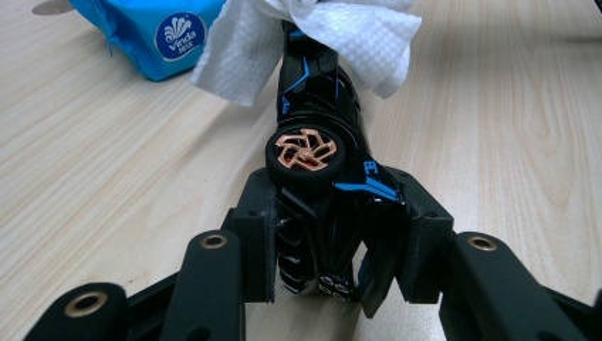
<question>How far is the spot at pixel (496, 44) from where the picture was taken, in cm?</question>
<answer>25.0 centimeters</answer>
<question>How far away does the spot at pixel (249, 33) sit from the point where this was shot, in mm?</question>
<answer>150 millimeters</answer>
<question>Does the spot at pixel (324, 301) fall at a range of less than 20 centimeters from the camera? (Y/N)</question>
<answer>Y</answer>
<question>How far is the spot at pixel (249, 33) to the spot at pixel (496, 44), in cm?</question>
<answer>21.3 centimeters</answer>
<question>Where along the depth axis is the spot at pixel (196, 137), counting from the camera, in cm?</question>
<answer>18.5 centimeters</answer>
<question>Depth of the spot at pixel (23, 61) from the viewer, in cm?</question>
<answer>24.7 centimeters</answer>
